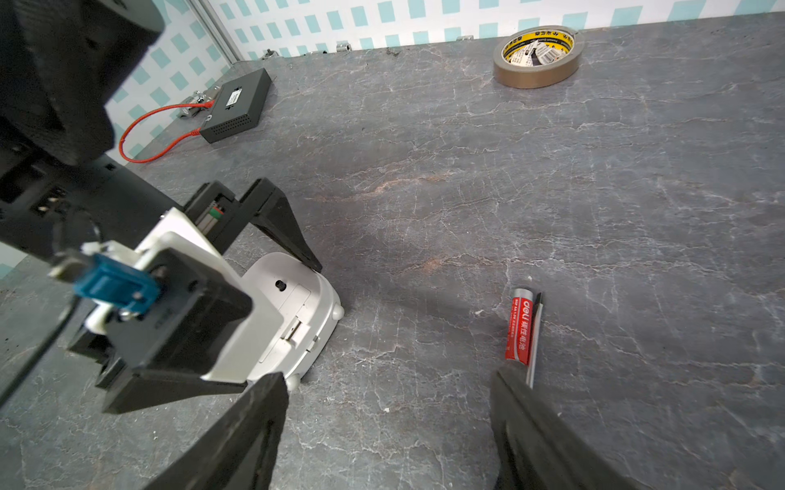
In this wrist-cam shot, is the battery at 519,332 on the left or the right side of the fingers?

Right.

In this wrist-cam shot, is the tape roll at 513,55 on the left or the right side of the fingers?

Right.

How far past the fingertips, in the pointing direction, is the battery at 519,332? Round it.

8 centimeters.

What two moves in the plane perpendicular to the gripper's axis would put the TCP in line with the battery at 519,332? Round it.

9 centimeters right, then 5 centimeters down.

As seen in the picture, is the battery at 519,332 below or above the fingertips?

Above.

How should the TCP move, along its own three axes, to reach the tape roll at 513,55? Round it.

16 centimeters right, then 13 centimeters up, then 36 centimeters forward.

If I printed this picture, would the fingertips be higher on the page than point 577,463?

Yes.

